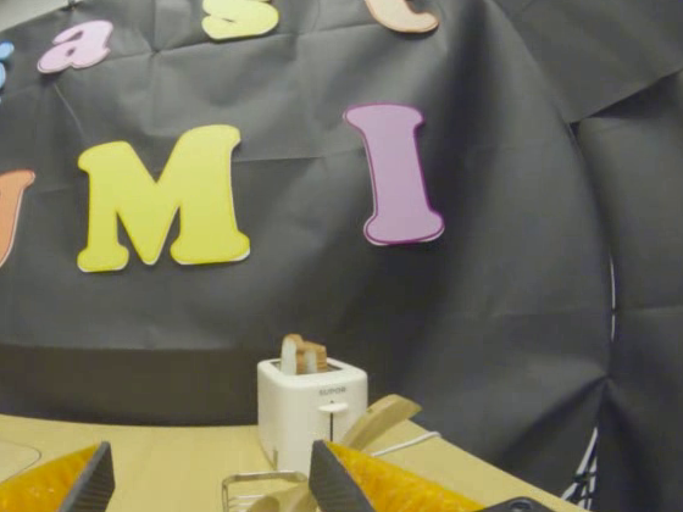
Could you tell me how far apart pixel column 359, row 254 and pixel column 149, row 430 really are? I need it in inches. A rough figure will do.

21 in

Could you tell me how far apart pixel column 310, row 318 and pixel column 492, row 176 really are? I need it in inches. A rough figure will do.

19 in

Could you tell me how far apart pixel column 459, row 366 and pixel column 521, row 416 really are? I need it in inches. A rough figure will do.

7 in

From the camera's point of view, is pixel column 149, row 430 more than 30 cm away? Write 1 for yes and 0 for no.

1

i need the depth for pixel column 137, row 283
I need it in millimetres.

664 mm

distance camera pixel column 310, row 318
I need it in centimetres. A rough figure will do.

68 cm

